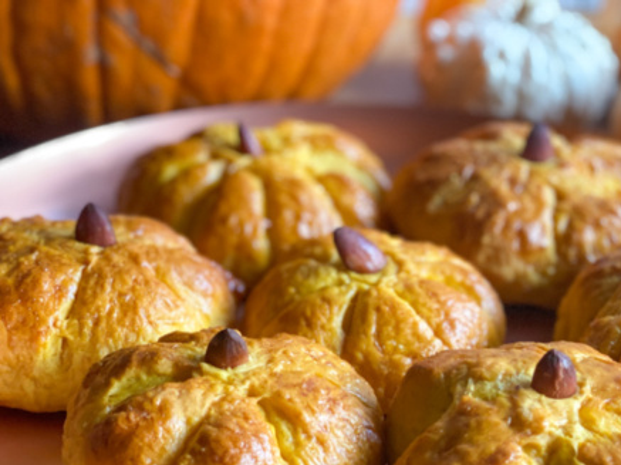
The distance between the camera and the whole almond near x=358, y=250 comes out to 531 mm.
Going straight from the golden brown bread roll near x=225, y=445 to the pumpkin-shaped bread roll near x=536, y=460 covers 86 mm.
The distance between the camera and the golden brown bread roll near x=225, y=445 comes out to 434 mm.
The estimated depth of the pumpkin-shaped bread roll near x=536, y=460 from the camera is 430 mm.
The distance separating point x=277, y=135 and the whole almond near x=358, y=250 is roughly 136 mm.
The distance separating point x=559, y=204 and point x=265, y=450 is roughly 210 mm.
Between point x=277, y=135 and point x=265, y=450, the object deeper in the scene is point x=277, y=135.
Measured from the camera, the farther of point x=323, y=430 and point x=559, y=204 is point x=559, y=204.
